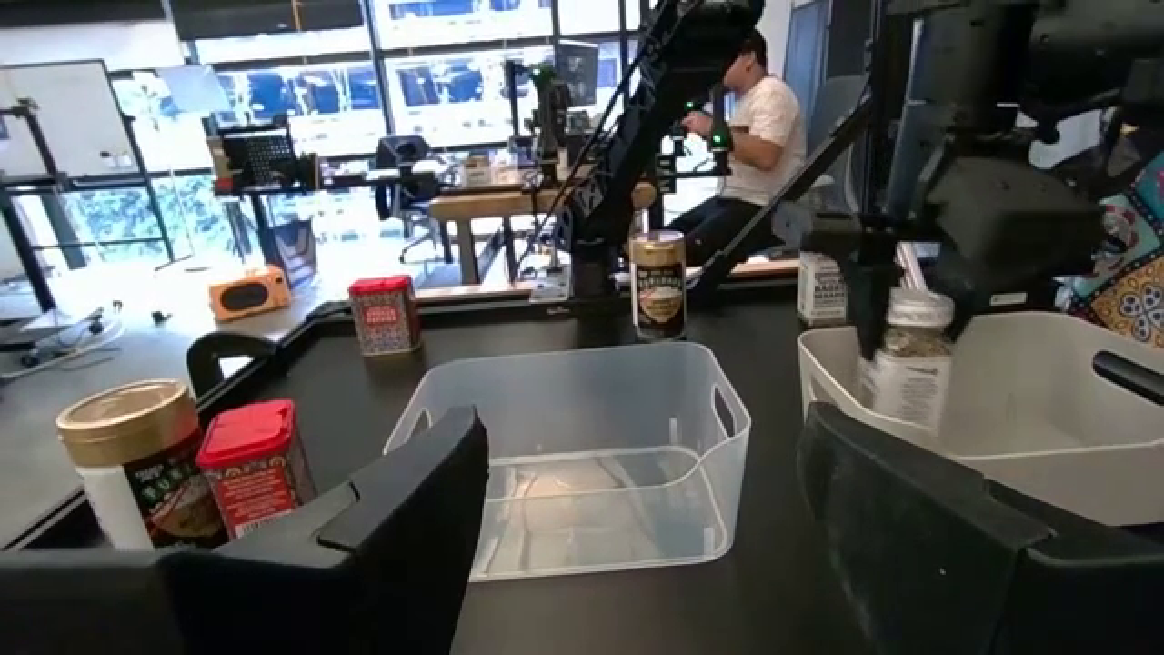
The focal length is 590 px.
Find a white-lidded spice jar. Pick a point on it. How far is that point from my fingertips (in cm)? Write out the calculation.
Where the fingertips would meet: at (641, 441), depth ≈ 11.0 cm
White-lidded spice jar: at (906, 372), depth ≈ 32.3 cm
Forward = object depth - fingertip depth = 32.3 - 11.0 = 21.3 cm
Right of the fingertips ≈ 16.6 cm
Down from the fingertips ≈ 0.0 cm
Distance = √(forward² + right² + down²) = √(21.3² + 16.6² + 0.0²) = 27.0 cm
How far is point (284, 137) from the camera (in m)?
2.735
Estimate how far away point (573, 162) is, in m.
0.692
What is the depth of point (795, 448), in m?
0.440
